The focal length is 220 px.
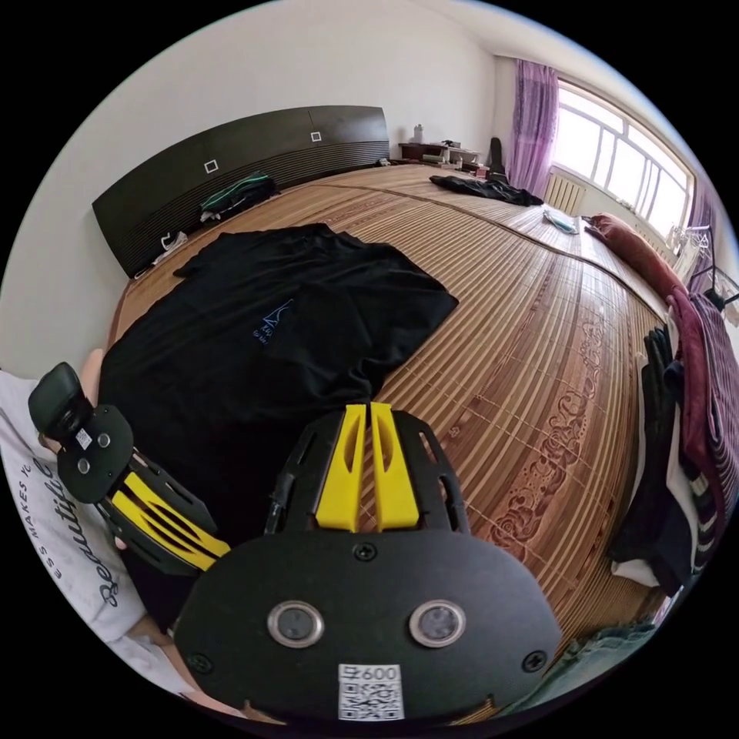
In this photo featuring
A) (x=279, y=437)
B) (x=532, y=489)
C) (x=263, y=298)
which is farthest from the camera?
(x=263, y=298)

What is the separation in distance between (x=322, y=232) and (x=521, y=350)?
628 mm

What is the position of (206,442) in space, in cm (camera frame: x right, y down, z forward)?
(-25.4, 9.7, 27.1)

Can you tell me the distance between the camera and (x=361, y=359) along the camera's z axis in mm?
314

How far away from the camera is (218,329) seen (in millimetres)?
397

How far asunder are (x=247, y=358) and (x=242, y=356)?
0.014 meters

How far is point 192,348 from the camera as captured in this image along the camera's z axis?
1.242 ft

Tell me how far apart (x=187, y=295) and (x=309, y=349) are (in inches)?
21.23

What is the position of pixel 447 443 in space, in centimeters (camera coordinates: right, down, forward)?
(9.2, 7.5, 24.2)

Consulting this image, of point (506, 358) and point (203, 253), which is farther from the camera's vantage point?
point (203, 253)

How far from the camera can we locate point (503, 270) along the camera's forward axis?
1.371 feet

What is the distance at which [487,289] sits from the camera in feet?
1.254

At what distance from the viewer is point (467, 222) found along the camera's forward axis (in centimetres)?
58.1

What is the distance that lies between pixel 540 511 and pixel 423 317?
32.3cm

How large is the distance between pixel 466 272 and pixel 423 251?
5.00 inches

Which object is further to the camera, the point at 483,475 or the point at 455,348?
the point at 455,348

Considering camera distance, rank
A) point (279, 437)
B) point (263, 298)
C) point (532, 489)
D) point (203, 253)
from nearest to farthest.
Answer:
point (532, 489)
point (279, 437)
point (263, 298)
point (203, 253)

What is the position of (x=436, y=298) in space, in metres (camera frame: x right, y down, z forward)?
(0.119, -0.147, 0.367)

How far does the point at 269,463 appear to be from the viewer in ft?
0.820

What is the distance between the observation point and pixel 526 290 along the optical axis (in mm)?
376

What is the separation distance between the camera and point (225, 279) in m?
0.506

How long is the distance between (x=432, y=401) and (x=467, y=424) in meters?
0.054
